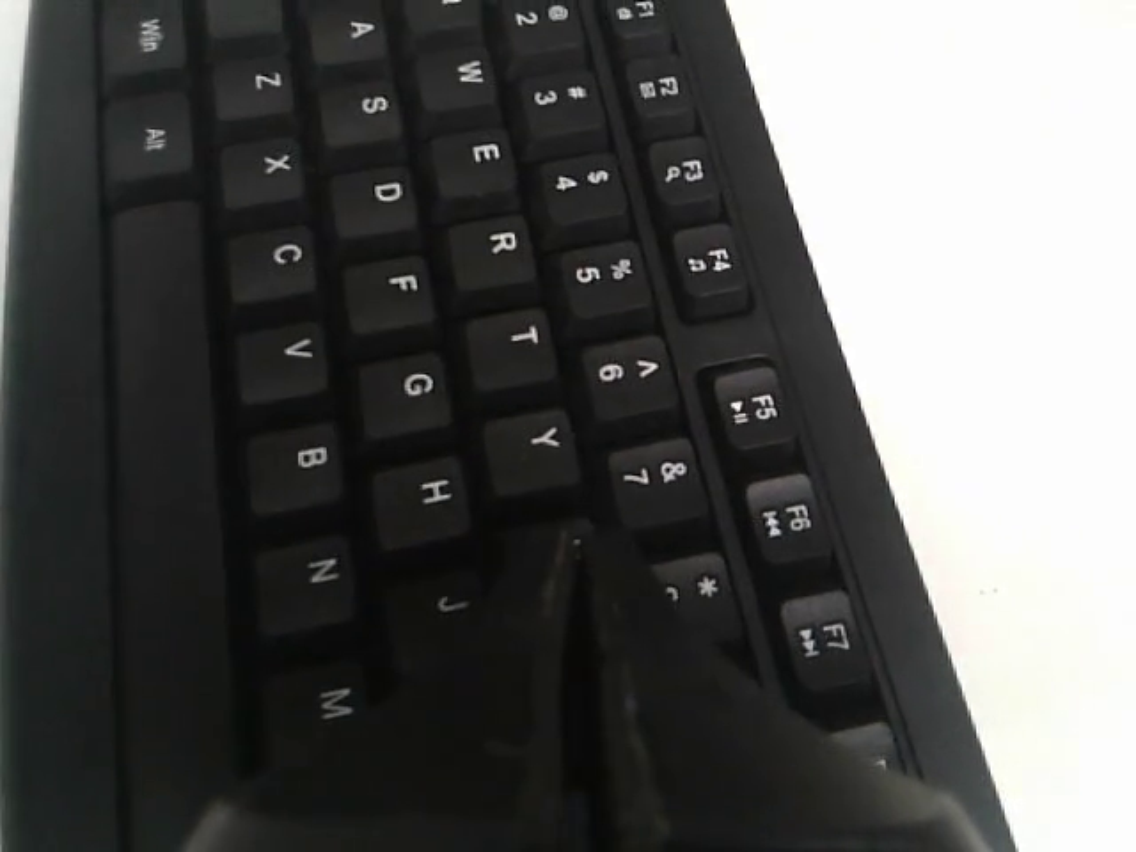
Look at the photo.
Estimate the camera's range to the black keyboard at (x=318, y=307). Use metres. 0.15
